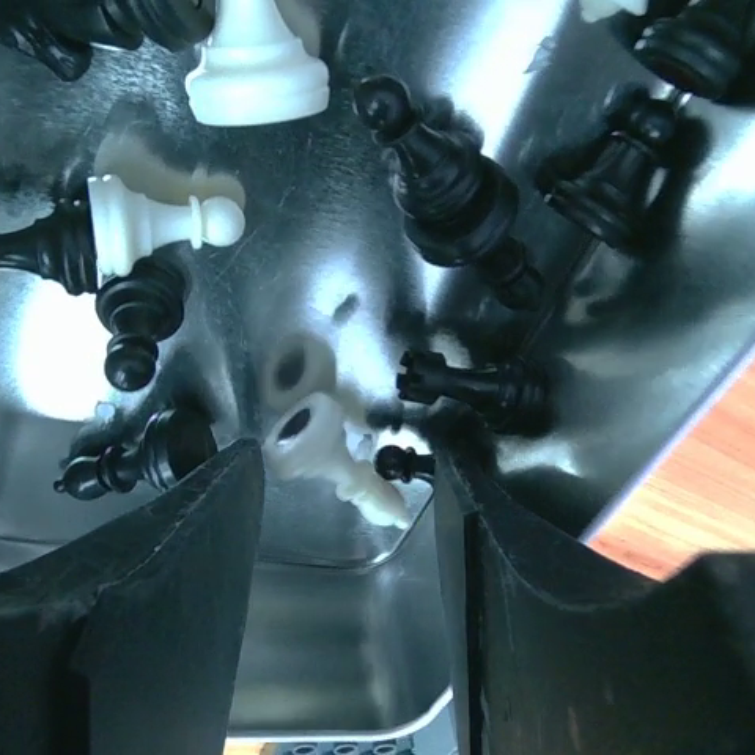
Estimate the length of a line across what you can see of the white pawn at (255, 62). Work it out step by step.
Physical size: about 1.6 cm
Opposite edges: (200, 62), (323, 62)
Apparent size = 323 - 200 = 123 px
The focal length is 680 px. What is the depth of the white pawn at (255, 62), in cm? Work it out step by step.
Distance from the camera = focal length * physical size / apparent size = 680 * 1.6 / 123 = 8.8 cm
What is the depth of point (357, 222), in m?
0.122
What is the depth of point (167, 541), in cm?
9.0
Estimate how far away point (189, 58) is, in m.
0.099
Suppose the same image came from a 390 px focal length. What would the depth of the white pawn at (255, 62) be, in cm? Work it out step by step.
Distance from the camera = focal length * physical size / apparent size = 390 * 1.6 / 123 = 5.1 cm
